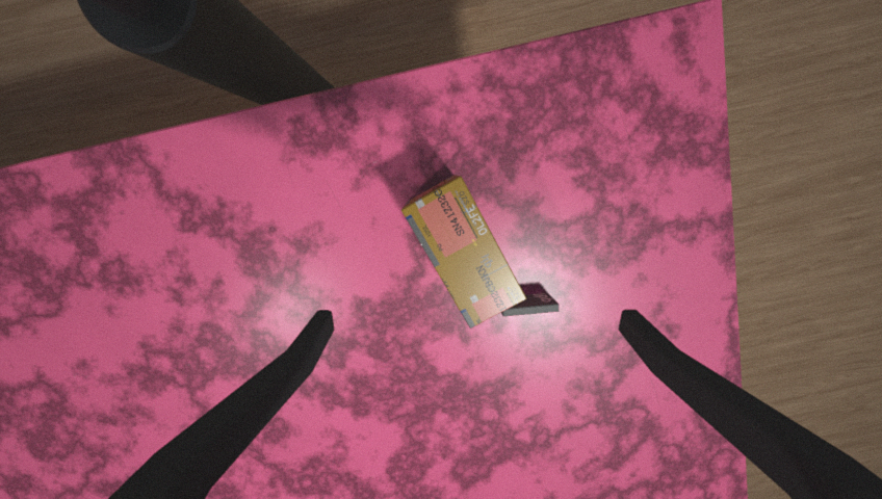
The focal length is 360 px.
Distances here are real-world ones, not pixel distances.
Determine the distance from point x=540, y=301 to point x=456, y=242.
Roughly 116 mm

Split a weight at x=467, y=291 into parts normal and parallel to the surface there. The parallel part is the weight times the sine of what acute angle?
Roughly 0°

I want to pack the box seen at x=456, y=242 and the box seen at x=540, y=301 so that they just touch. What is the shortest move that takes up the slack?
Roughly 17 mm

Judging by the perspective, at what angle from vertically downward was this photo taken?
Roughly 12°

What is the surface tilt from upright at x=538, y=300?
Roughly 1°

